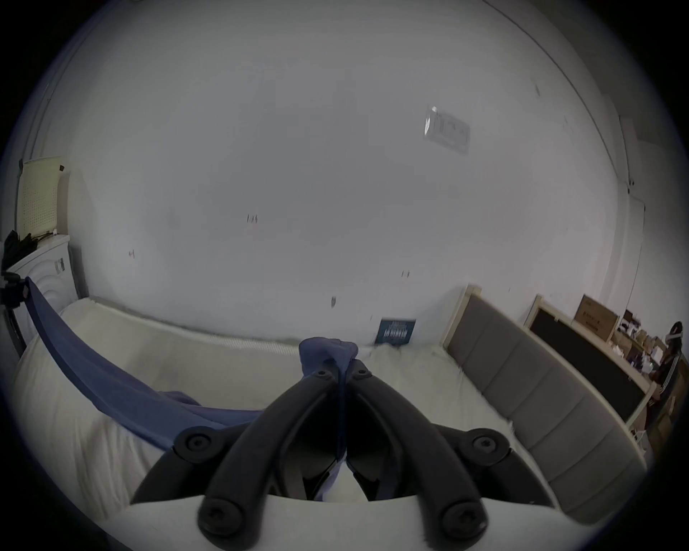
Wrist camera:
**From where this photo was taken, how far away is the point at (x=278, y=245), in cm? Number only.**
67.7

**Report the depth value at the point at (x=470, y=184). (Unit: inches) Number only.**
26.7

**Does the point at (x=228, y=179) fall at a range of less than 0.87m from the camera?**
yep

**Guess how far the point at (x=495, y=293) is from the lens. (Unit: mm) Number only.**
890

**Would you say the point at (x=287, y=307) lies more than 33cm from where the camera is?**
yep

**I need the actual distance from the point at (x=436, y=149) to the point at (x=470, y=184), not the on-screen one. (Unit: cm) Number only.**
20.6

